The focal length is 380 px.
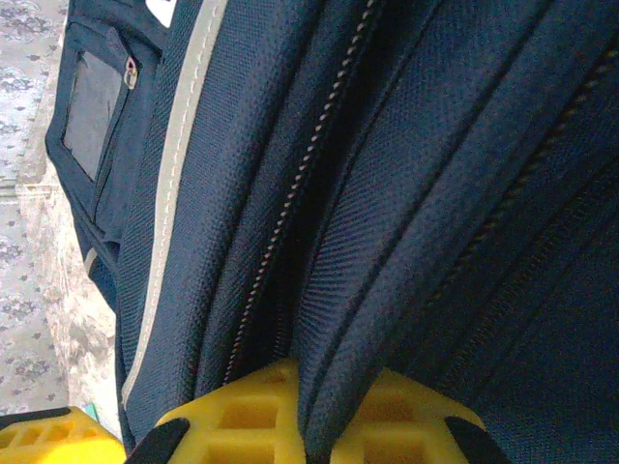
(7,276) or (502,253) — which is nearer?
(502,253)

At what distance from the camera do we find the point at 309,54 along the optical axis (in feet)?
0.190

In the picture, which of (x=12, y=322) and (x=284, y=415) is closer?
(x=284, y=415)

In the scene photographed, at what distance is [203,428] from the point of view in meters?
0.061

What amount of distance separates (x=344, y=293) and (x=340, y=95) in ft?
0.103

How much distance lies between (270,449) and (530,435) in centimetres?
6.9

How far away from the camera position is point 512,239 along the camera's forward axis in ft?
0.257

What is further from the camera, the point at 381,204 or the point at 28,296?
the point at 28,296

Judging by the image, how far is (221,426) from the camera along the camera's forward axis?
0.063m

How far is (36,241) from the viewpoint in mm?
666

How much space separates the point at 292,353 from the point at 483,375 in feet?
0.148

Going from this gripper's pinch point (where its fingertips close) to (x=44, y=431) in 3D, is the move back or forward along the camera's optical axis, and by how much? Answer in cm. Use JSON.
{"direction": "forward", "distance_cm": 8.5}

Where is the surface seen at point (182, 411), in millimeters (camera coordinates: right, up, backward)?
(-23, -32, -66)

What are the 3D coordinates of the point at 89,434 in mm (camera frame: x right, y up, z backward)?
(-105, -96, -177)

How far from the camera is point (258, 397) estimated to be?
7.1 centimetres

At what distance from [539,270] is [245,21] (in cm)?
7.7

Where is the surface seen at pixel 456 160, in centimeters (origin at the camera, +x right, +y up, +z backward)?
(1.9, 0.9, -4.8)

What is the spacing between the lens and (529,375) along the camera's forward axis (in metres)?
0.087

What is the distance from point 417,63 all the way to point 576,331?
7.0 centimetres

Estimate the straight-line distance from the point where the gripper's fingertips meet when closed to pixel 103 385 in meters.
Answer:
0.537

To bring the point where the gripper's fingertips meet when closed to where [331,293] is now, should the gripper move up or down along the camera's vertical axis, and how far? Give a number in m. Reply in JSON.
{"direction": "up", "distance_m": 0.026}

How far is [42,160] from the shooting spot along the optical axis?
586mm

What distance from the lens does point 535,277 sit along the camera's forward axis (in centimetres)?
8.1

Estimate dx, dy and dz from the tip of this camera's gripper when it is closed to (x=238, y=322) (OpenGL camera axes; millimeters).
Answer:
(-15, 18, 19)

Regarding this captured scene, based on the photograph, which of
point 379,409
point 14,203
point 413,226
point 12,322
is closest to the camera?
point 413,226

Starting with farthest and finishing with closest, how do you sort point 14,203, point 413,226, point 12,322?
point 14,203 → point 12,322 → point 413,226
